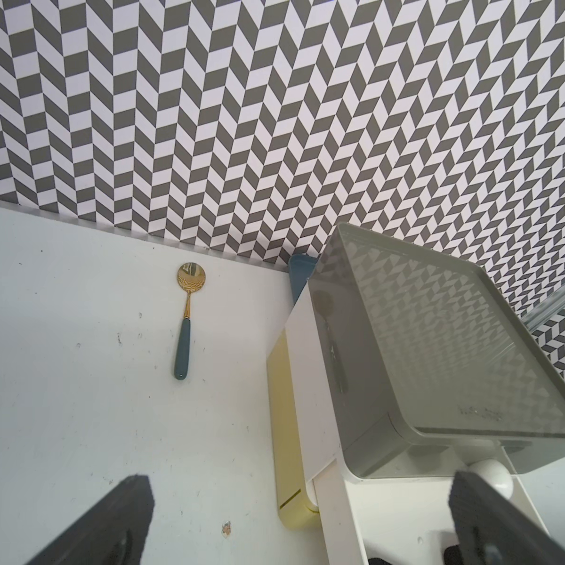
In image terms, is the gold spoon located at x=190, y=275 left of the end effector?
Yep.
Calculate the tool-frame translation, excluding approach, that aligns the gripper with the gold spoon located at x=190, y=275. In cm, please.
14.5 cm left, 9.7 cm down.
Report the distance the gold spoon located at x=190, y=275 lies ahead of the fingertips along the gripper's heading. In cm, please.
Roughly 38.6 cm.
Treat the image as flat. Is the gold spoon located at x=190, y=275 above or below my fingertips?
Above.
